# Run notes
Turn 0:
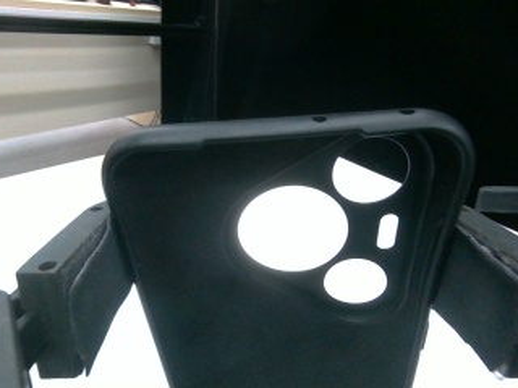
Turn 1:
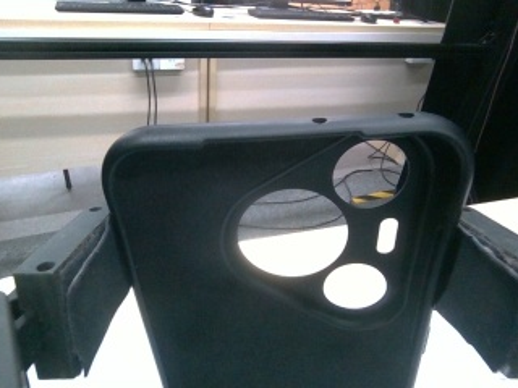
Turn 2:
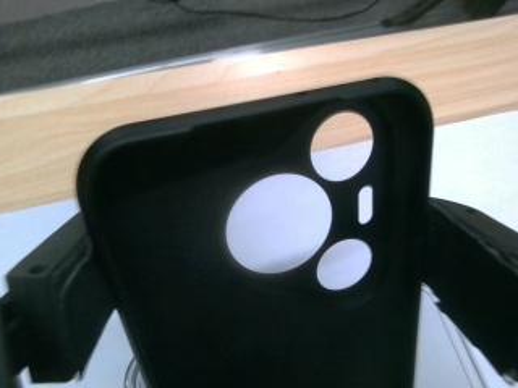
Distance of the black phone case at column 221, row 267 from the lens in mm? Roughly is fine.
79 mm
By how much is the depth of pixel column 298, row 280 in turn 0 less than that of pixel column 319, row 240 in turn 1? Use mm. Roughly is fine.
298 mm
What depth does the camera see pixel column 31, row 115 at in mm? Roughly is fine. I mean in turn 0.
1347 mm
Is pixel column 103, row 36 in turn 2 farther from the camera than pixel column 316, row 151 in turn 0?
Yes
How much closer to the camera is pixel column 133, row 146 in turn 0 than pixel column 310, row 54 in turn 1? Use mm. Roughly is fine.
876 mm
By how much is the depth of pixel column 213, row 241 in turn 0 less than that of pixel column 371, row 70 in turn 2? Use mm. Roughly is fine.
192 mm
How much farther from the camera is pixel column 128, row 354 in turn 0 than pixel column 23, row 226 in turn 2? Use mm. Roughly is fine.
47 mm
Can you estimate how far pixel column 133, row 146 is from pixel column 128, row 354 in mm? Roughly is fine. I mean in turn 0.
205 mm
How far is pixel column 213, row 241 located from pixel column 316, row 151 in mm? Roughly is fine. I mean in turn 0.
31 mm
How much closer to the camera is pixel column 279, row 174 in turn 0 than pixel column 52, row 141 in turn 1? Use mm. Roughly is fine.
1093 mm
